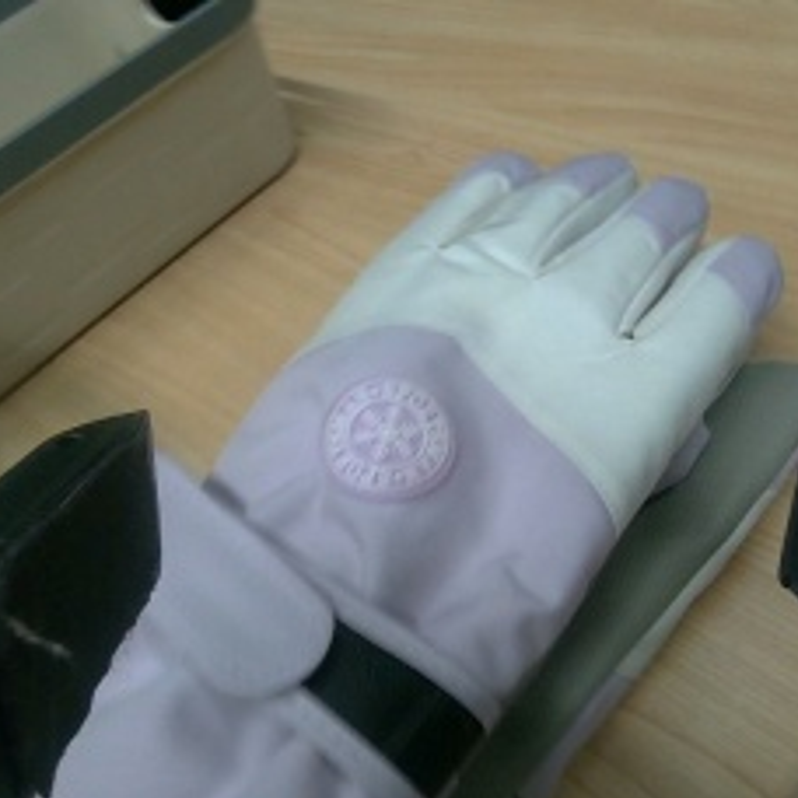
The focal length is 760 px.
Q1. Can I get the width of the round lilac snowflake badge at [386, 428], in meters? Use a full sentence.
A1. The estimated width of the round lilac snowflake badge at [386, 428] is 0.028 m.

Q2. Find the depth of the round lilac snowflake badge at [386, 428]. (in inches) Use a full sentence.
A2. The round lilac snowflake badge at [386, 428] lies at roughly 6.4 in from the camera.

